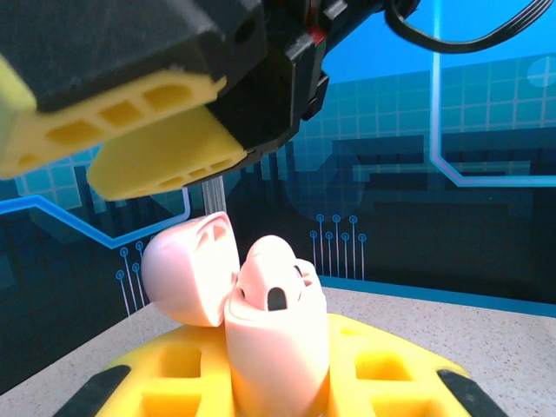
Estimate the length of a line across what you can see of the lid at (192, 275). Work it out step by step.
Real size ≈ 2.1 cm
Edge pixels: (180, 224), (204, 326)
Apparent size = √((204 - 180)² + (326 - 224)²) = 105 px
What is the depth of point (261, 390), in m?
0.058
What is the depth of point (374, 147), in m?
0.656
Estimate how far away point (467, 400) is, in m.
0.054
